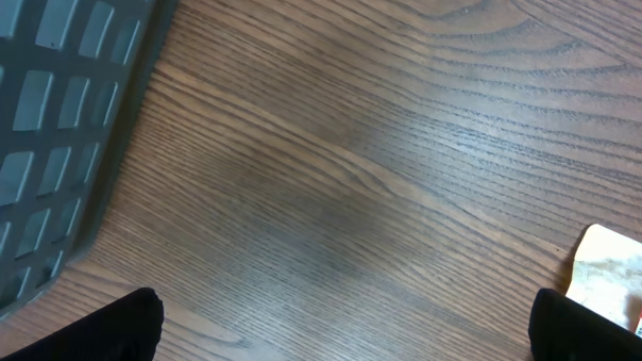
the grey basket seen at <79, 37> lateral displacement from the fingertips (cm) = left 12
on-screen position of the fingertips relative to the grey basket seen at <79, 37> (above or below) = below
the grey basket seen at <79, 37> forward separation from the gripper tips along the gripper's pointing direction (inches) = 4
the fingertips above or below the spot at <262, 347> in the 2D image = above
